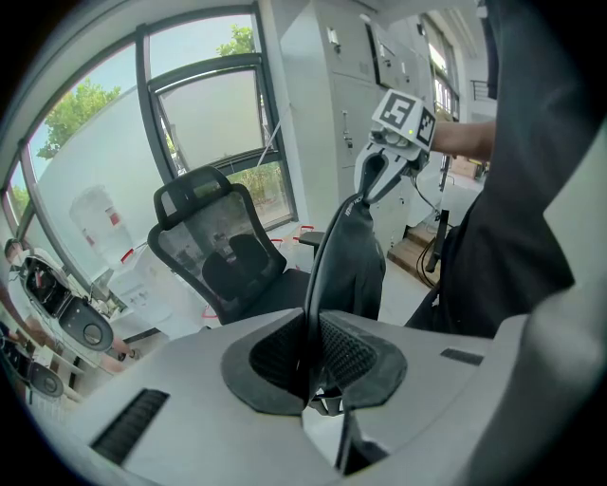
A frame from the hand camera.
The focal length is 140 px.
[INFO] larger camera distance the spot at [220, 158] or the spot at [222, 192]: the spot at [220, 158]
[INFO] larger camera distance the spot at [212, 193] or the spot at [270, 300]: the spot at [270, 300]
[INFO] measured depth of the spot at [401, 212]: 1.122 m
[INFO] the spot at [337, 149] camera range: 0.586 m
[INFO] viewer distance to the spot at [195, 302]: 0.861 m
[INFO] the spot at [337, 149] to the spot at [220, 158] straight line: 1.109 m
